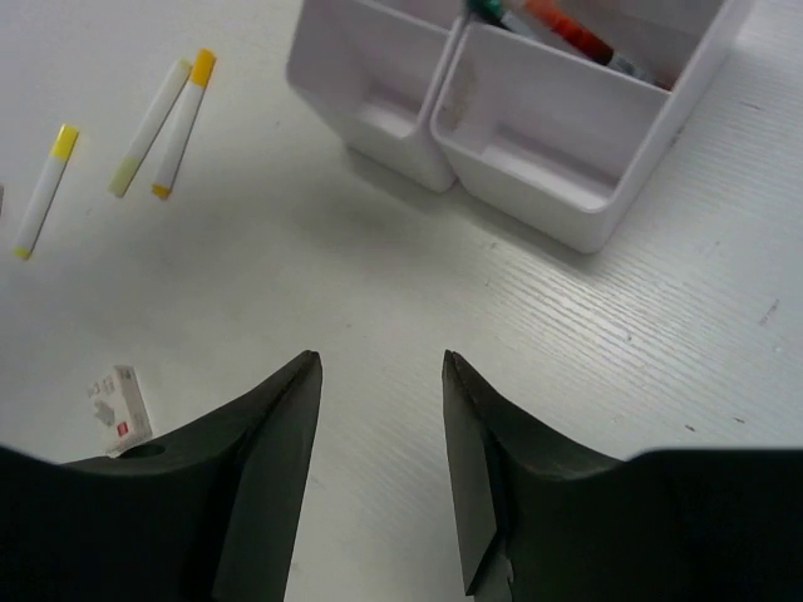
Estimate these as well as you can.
How far do I need to slide sideways to line up with the bins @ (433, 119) in cm? Format: JSON Count right as positive.
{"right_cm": 2.0}

Side of the white eraser with respect to the end effector: left or right? Format: JSON
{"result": "left"}

What distance along the pointing axis separates the jaws from the bins in cm? Format: JSON
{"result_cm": 13.7}

